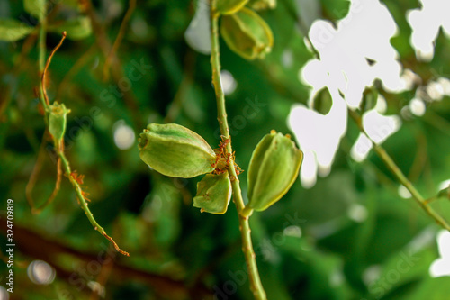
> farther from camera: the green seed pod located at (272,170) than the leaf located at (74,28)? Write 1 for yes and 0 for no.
0
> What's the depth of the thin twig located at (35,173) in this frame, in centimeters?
28.1 centimeters
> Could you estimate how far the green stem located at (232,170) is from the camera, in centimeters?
18.0 centimeters
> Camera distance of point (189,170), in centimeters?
18.4 centimeters
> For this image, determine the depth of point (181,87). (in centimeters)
32.2 centimeters
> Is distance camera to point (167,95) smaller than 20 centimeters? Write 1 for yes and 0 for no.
0
